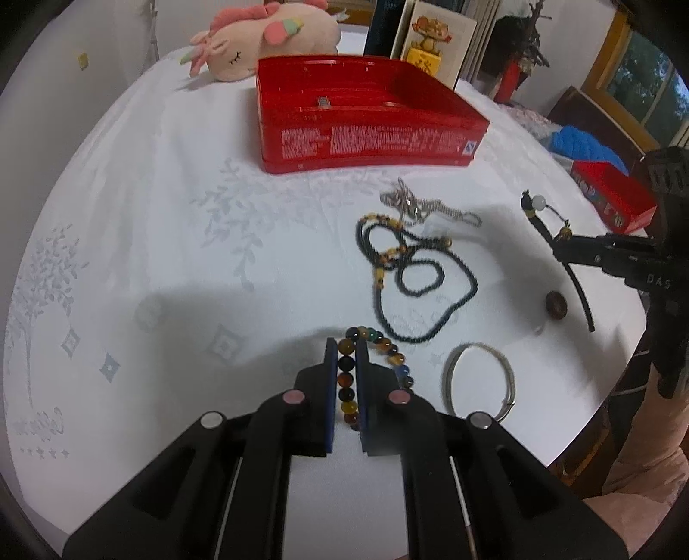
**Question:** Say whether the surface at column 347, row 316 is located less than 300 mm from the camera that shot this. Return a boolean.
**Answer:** true

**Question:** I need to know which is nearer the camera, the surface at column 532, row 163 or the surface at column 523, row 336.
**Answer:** The surface at column 523, row 336, it seems.

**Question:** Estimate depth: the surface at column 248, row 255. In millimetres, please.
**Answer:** 186 mm or so.

